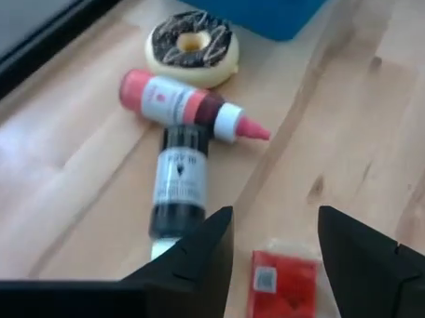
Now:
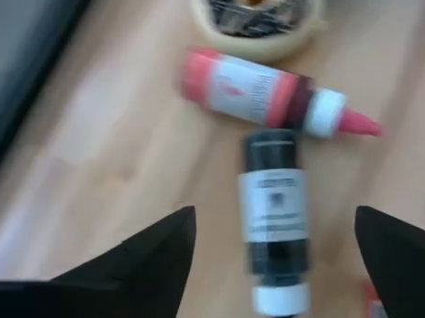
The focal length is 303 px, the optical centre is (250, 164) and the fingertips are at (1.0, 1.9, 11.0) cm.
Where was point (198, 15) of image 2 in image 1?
[148, 51]
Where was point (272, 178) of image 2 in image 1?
[179, 153]
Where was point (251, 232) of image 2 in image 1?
[157, 195]
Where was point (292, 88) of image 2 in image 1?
[205, 99]
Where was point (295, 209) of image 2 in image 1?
[192, 180]
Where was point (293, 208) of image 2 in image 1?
[191, 179]
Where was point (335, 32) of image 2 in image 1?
[248, 77]
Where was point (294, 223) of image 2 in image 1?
[188, 190]
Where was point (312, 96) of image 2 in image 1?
[221, 107]
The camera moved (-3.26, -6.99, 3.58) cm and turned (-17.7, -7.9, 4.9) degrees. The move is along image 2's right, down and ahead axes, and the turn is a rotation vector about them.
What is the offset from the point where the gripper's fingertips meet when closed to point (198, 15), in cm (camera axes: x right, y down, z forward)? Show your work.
Same point in image 1: (148, 51)
Lens distortion: small
Without the rotation = (148, 51) rotated by (17.7, 7.9, -4.9) degrees = (164, -56)
Shift in y = -56 − 15 = -71 px
Pixels from centre = -56 − 164 = -220 px
Depth = (focal length × move down − pixels from centre × move ahead) / shift = (303 × (-6.99) − (-220) × 3.58) / (-71) = (-2117.97 − (-787.6)) / (-71) = -1330.37 / (-71) = 18.7 cm
Right of the camera = (x − centre x) × depth / focal length = (198 − 250) × 18.7 / 303 = -3.2 cm
Down from the camera = (y − centre y) × depth / focal length = (15 − 164) × 18.7 / 303 = -9.2 cm
From the fingertips = (right, down, depth) − fingertips = (-3.2, -9.2, 18.7) − (1.0, 1.9, 11.0) = (-4.2, -11.1, 7.7) cm
If I closed now, would that point be between the fingertips? no
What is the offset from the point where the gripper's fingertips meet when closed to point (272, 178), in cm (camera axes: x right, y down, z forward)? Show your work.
Same point in image 1: (179, 153)
Lens distortion: small
Without the rotation = (179, 153) rotated by (17.7, 7.9, -4.9) degrees = (215, 61)
Shift in y = 61 − 178 = -117 px
Pixels from centre = 61 − 164 = -103 px
Depth = (focal length × move down − pixels from centre × move ahead) / shift = (303 × (-6.99) − (-103) × 3.58) / (-117) = (-2117.97 − (-368.74)) / (-117) = -1749.23 / (-117) = 15.0 cm
Right of the camera = (x − centre x) × depth / focal length = (272 − 250) × 15.0 / 303 = 1.1 cm
Down from the camera = (y − centre y) × depth / focal length = (178 − 164) × 15.0 / 303 = 0.7 cm
From the fingertips = (right, down, depth) − fingertips = (1.1, 0.7, 15.0) − (1.0, 1.9, 11.0) = (0.1, -1.2, 4.0) cm
If I closed now, would that point be between the fingertips? no
